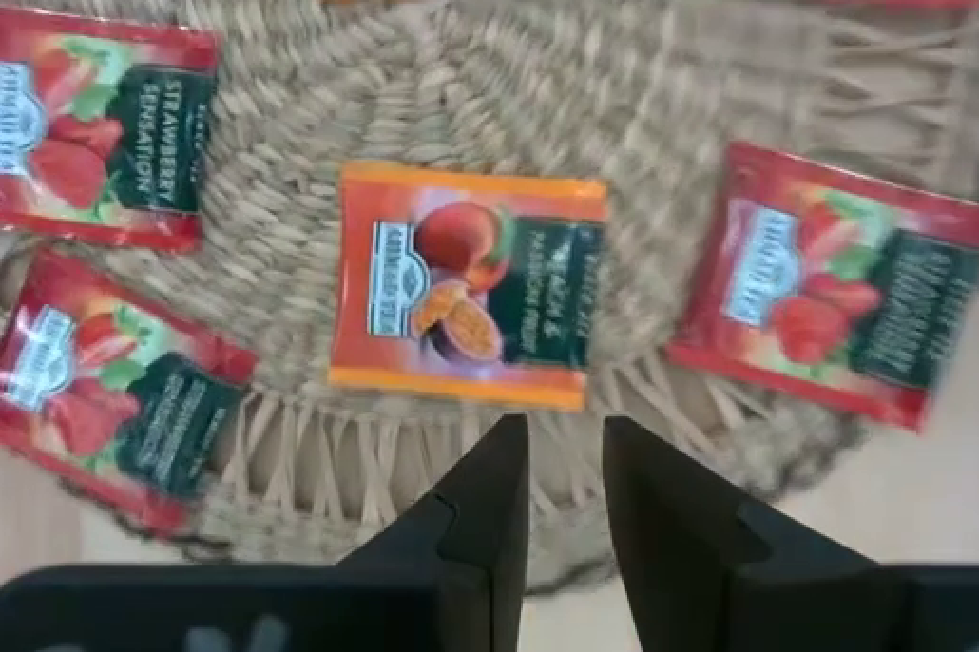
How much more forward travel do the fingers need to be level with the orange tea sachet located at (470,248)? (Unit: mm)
85
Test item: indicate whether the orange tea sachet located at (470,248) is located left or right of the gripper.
left
